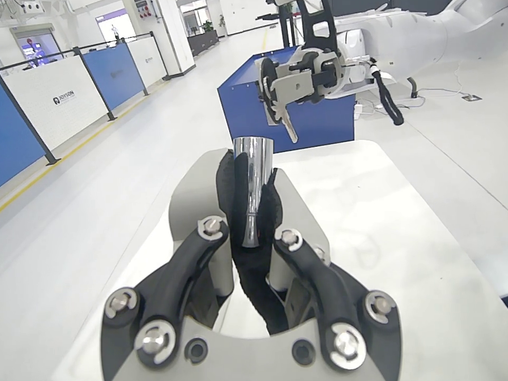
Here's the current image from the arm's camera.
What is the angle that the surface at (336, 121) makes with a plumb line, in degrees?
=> roughly 4 deg
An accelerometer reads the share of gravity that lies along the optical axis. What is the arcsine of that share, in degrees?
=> roughly 35 deg
